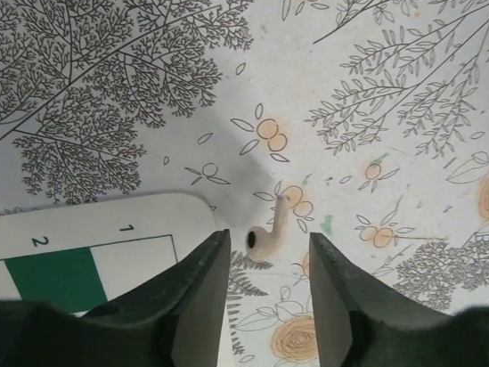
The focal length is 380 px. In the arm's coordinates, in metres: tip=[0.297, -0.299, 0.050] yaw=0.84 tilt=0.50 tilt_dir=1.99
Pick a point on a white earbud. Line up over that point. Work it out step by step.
White earbud: pixel (262, 240)
Going straight down, the gripper lands at: (251, 199)
Error right in the picture ≈ 0.005 m
Error up in the picture ≈ -0.024 m
Picture right, in the arm's axes = (cos(yaw), sin(yaw)) = (cos(0.84), sin(0.84)) = (0.667, 0.745)
Picture up, in the arm's axes = (-sin(yaw), cos(yaw)) = (-0.745, 0.667)
Move = error right × picture right + error up × picture up = 0.005 × (0.667, 0.745) + (-0.024) × (-0.745, 0.667) = (0.021, -0.012) m
Goal = tip + move = (0.297, -0.299) + (0.021, -0.012) = (0.318, -0.311) m
Length of the move = √(0.021² + (-0.012)²) = 0.024 m
Already lined up (within 0.02 m)? 0.024 ≥ 0.02, so no
